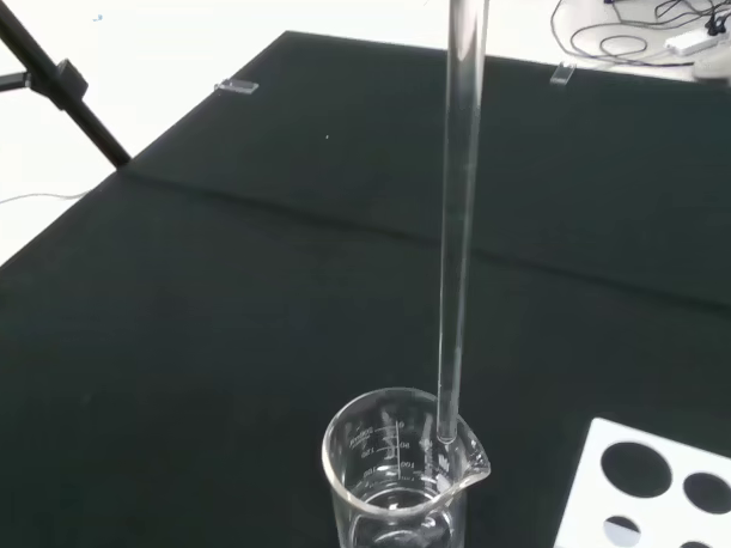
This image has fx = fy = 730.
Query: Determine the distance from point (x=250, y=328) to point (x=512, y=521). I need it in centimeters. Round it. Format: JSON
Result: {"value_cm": 23}
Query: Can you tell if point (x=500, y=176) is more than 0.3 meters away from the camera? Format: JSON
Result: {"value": true}
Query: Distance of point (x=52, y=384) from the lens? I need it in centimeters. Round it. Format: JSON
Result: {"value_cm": 50}
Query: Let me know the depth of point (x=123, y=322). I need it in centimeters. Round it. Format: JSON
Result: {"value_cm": 54}
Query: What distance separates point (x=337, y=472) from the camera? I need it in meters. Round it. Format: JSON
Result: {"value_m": 0.35}
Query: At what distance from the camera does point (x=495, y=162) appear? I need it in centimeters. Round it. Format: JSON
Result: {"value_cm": 67}
